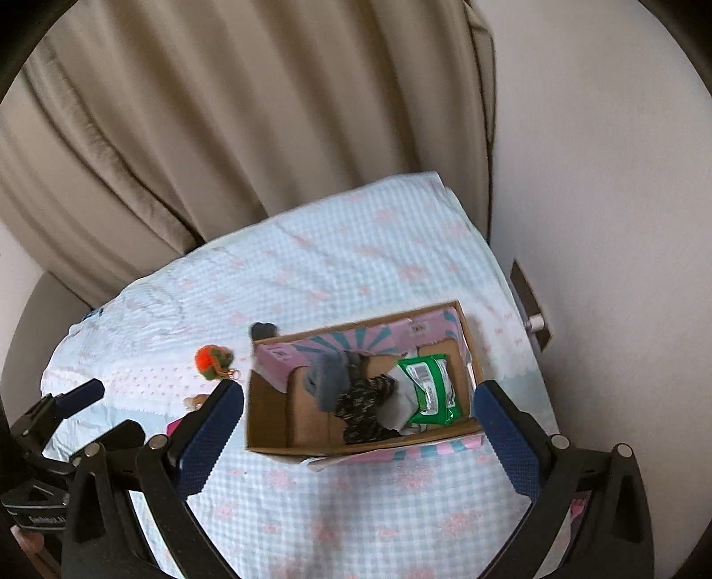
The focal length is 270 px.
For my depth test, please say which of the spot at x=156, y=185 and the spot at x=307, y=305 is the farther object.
Probably the spot at x=156, y=185.
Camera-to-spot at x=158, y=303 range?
Close to 72.0 centimeters.
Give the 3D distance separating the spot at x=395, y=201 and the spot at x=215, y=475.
It's about 69.0 centimeters.
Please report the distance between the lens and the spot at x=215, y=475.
Close to 38.6 centimeters.
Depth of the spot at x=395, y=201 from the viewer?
59.1 centimeters from the camera.
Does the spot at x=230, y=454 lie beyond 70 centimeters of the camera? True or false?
False
